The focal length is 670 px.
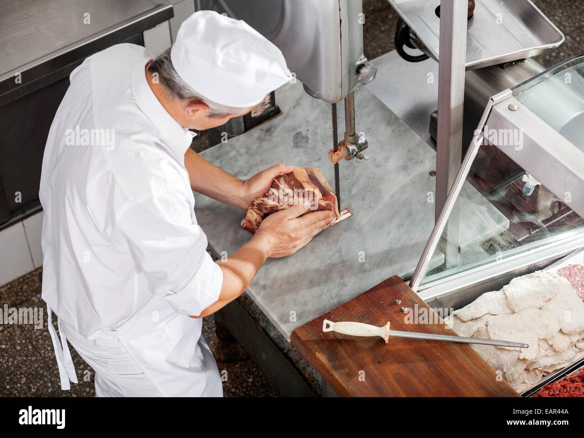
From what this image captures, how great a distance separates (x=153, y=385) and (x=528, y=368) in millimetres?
902

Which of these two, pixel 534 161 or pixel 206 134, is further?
pixel 206 134

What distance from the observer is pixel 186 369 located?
1731 mm

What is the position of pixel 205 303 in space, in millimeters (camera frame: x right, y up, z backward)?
(-178, -173, -1367)

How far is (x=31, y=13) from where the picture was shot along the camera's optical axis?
236cm

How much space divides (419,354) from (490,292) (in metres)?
0.29

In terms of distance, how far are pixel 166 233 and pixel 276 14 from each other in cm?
54

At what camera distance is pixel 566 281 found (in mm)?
1562

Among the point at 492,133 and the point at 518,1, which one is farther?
the point at 518,1

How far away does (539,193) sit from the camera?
1.38 meters

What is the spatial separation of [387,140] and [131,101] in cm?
83

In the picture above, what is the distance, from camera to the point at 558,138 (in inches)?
49.3

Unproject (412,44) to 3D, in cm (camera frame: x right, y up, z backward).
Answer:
(39, 57, -218)

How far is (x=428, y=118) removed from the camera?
89.7 inches

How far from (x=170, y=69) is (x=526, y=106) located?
2.30ft

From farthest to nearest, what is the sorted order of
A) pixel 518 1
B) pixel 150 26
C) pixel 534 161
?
pixel 150 26 → pixel 518 1 → pixel 534 161

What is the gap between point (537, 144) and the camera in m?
1.24

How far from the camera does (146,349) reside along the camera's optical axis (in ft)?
5.28

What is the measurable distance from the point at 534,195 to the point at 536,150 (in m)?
0.18

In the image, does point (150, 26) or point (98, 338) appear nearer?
point (98, 338)

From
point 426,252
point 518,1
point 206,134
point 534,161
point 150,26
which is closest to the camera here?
point 534,161

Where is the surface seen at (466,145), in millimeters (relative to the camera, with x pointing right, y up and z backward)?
(550, 233, -2096)

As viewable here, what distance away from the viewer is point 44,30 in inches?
90.4
